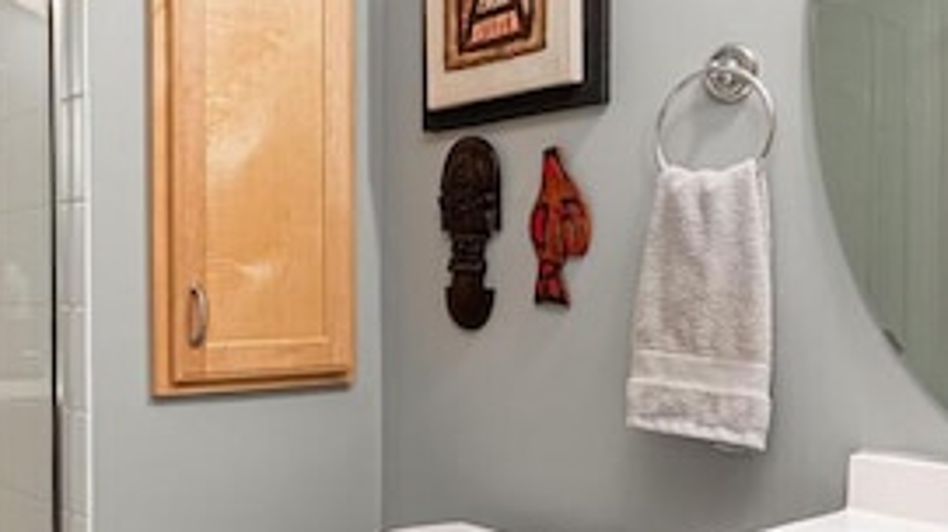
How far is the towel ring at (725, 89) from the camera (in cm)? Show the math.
Edges: (655, 115), (777, 115)
Real size ≈ 15.9 cm
Size in pixels = 777 - 655 = 122 px
Focal length ≈ 1090 px
Distance from the camera = focal length × real size / size in pixels = 1090 × 15.9 / 122 = 142.1 cm
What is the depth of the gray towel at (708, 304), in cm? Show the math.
Edges: (708, 168), (699, 442)
Real size ≈ 34.9 cm
Size in pixels = √((708 - 699)² + (442 - 168)²) = 274 px
Distance from the camera = focal length × real size / size in pixels = 1090 × 34.9 / 274 = 138.8 cm
